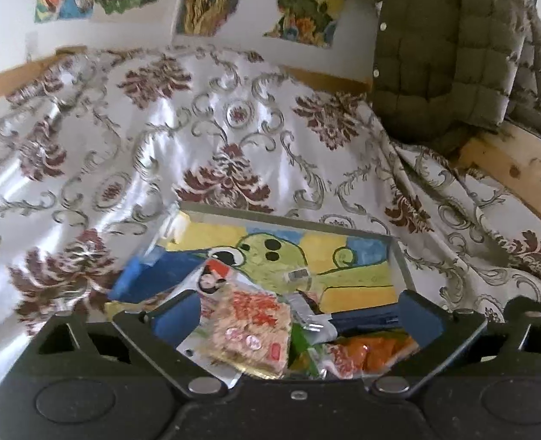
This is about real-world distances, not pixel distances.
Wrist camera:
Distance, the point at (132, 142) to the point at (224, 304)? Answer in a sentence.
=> The distance is about 35.8cm.
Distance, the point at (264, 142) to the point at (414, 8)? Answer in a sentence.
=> The distance is about 54.5cm.
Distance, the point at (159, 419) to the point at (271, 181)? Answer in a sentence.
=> The distance is about 54.2cm.
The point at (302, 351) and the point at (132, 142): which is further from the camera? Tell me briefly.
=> The point at (132, 142), I'd say.
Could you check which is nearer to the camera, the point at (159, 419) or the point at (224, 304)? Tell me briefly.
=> The point at (159, 419), by the look of it.
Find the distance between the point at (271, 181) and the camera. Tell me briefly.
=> Looks like 57.9cm.
